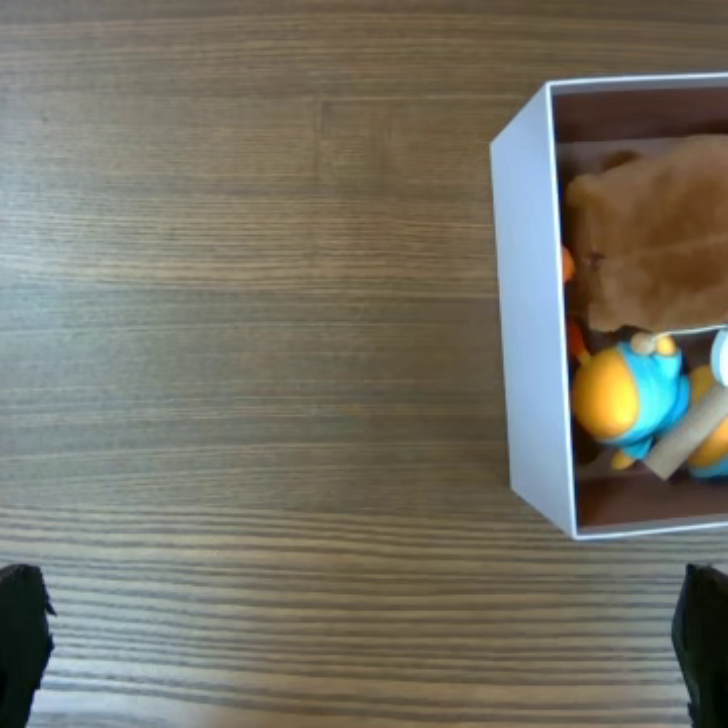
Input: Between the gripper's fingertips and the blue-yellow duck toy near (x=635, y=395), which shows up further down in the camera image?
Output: The gripper's fingertips are further down in the camera image.
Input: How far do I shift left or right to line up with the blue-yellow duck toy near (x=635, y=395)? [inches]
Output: Looks like 5.1 in right.
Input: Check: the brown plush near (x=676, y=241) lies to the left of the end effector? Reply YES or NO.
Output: NO
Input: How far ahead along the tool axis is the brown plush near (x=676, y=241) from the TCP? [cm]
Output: 21.1 cm ahead.
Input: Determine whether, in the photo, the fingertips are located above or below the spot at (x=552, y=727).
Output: The fingertips appear above the spot at (x=552, y=727) in the photo.
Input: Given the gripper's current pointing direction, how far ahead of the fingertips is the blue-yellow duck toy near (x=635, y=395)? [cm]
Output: That'd be 20.6 cm.
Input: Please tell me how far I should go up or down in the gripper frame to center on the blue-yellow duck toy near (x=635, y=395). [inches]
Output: Move the gripper 3.1 in down.
